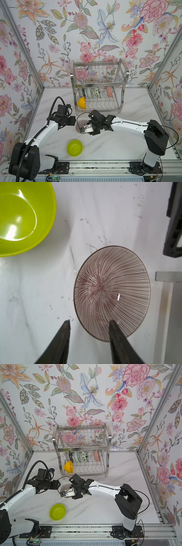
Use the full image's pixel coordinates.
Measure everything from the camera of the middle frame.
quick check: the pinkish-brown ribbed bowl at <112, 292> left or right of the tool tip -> right
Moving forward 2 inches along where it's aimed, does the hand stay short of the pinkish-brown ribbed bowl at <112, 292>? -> yes
